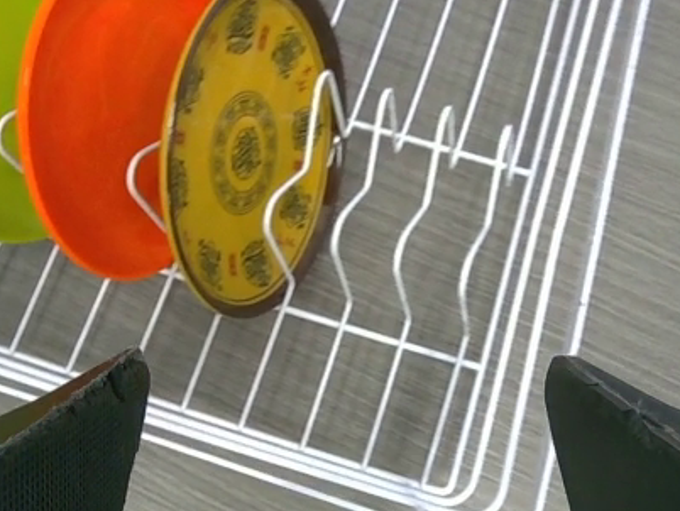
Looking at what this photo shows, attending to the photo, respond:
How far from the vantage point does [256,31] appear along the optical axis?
0.286 m

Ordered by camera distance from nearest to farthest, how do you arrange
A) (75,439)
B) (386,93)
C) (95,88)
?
(75,439)
(95,88)
(386,93)

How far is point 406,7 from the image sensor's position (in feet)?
1.351

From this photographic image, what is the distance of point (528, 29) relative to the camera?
407 mm

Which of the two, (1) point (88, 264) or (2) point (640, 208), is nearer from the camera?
(1) point (88, 264)

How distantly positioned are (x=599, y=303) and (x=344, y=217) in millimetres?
146

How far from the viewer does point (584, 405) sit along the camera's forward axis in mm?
122

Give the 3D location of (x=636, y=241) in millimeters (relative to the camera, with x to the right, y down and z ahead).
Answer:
(166, -8, 364)

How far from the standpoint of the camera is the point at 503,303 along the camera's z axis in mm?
353

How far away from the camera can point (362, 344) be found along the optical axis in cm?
34.5

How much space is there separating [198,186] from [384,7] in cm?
20.4

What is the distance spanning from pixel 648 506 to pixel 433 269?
0.870ft

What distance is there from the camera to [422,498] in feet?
1.050

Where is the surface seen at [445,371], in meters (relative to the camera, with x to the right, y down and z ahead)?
(0.055, 0.060, 0.341)

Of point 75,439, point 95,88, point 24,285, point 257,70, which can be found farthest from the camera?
point 24,285

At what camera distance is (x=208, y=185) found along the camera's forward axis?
0.279 m

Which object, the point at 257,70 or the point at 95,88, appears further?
the point at 257,70

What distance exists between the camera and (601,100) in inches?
15.48

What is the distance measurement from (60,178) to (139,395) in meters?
0.151

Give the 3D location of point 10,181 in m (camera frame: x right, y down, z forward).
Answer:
(-0.145, -0.032, 0.300)

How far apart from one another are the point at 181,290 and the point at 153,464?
0.090 m

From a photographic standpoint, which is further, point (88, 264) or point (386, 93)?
point (386, 93)

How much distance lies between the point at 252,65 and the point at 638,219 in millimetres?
228
